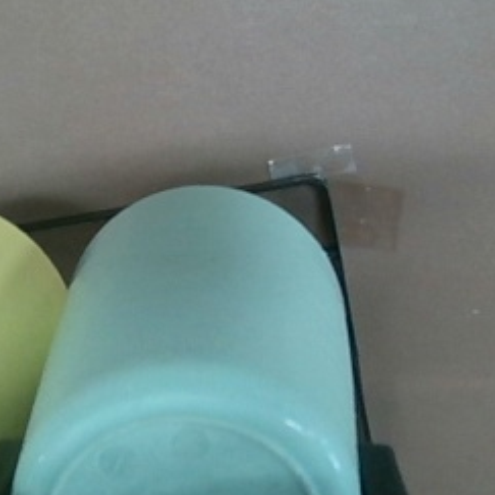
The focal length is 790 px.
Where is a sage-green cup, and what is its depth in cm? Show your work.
Pixel: (188, 436)
Edge pixels: (35, 402), (358, 460)
Span in the image = √((358 - 35)² + (460 - 402)²) = 328 px
Physical span ≈ 5.3 cm
Depth = focal length × physical span / span in the image = 790 × 5.3 / 328 = 12.8 cm
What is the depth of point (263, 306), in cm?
14.6
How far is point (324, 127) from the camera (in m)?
0.280
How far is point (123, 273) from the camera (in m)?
0.160
